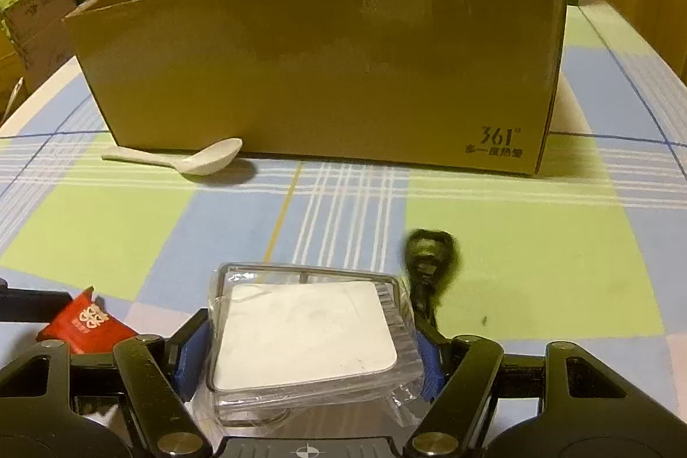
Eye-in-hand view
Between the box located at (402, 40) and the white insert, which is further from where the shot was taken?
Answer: The box, I'd say.
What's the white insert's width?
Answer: Best guess: 4.8 cm.
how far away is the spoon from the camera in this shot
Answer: Close to 29.7 cm.
